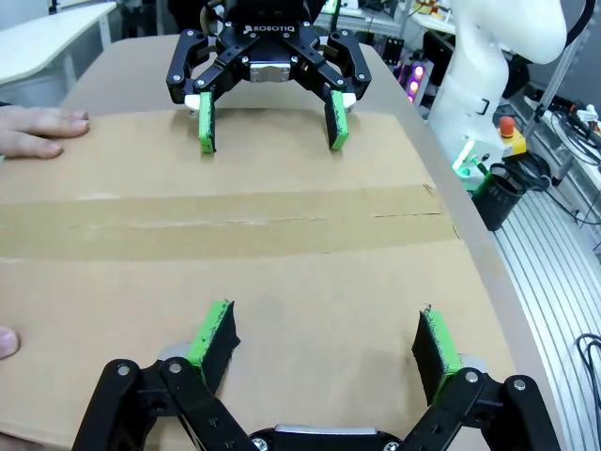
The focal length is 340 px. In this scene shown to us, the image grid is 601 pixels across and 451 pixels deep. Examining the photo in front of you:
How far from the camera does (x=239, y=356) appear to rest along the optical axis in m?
0.140

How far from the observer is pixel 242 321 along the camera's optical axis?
0.518 feet

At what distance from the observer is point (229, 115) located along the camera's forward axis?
262mm

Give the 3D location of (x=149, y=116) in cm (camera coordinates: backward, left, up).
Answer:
(-25.1, 12.5, 9.4)

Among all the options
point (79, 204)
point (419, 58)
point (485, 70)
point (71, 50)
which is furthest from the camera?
point (419, 58)

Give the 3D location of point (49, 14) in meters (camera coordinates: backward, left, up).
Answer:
(-1.004, 1.143, 0.978)

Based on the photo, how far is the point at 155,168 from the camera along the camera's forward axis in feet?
0.707

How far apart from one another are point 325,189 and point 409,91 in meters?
2.144

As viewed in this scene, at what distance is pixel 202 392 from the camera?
8.7 centimetres

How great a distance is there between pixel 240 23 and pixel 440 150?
1.107ft

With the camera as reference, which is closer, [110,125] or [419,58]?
[110,125]

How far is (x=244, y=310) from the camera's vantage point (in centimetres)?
16.2

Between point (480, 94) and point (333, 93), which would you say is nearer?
point (333, 93)

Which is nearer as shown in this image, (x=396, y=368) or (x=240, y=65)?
(x=396, y=368)

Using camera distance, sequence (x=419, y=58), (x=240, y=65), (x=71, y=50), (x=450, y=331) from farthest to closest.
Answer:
(x=419, y=58) → (x=71, y=50) → (x=240, y=65) → (x=450, y=331)

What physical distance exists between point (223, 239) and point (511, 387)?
15.6 centimetres

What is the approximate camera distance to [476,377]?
91mm

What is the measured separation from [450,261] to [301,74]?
17.4 cm

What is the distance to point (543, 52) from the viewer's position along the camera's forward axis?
376mm

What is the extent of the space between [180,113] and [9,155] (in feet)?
0.511

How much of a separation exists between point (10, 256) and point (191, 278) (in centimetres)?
12.5

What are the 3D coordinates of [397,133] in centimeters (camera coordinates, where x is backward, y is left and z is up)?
(-27.3, -8.1, 8.1)

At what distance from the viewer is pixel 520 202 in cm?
64.2
